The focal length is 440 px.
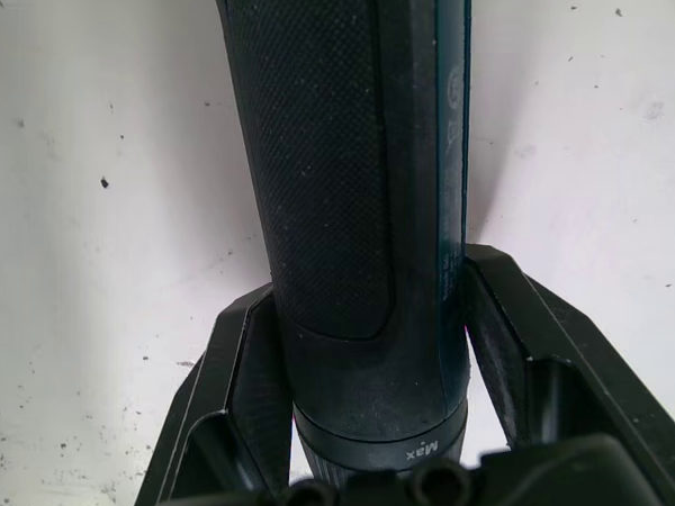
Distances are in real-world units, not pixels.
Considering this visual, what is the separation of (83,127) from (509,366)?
9.8 cm

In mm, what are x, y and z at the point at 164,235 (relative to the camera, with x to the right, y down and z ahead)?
(-43, -4, 109)

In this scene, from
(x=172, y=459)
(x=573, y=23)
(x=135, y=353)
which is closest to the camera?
(x=172, y=459)

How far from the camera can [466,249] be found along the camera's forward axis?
0.088 meters

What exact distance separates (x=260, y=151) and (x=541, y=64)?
0.060m

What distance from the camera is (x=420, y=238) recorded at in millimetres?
71

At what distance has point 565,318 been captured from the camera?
68 mm

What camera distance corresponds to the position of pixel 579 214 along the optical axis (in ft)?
0.339

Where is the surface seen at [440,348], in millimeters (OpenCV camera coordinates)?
(19, 18, 81)

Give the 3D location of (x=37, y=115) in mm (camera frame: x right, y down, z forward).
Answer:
(-66, -30, 95)

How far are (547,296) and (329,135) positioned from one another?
44 millimetres

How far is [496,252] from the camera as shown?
86 mm

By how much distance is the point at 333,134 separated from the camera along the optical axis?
6.4cm

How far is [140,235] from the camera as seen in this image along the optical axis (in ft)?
0.356

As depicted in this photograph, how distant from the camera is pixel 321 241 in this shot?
72 millimetres

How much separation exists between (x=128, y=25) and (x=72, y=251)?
5.8 centimetres

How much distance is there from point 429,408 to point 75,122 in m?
0.097

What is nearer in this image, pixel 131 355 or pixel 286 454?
pixel 286 454

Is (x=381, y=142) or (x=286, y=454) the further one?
(x=286, y=454)

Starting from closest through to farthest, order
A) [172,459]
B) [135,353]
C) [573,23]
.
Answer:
[172,459] → [573,23] → [135,353]

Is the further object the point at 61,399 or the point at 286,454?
the point at 61,399

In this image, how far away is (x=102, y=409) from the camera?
14.1 cm
